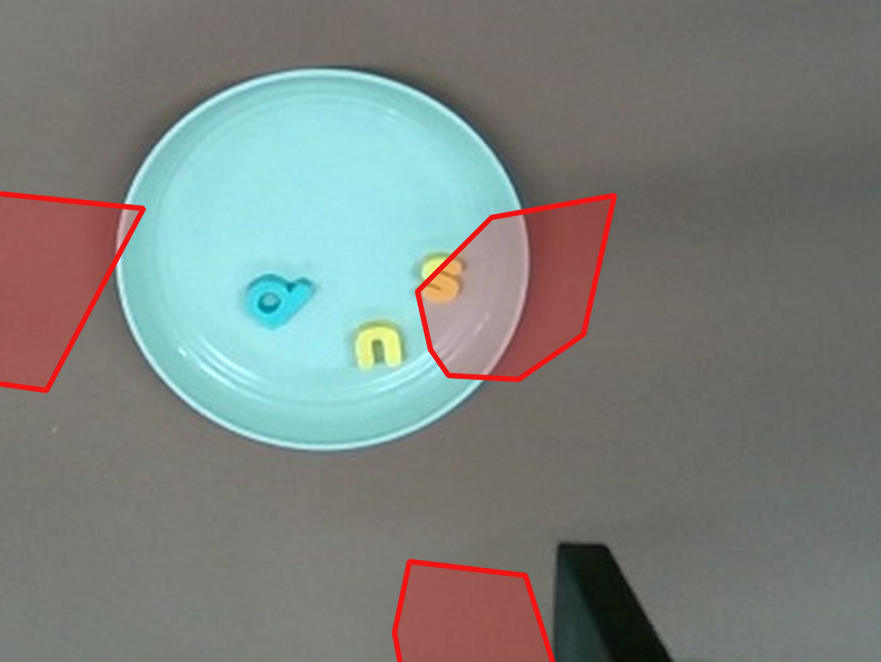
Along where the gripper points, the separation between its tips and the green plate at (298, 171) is 0.34m.
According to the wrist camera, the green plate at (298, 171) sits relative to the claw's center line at 0.03m up.
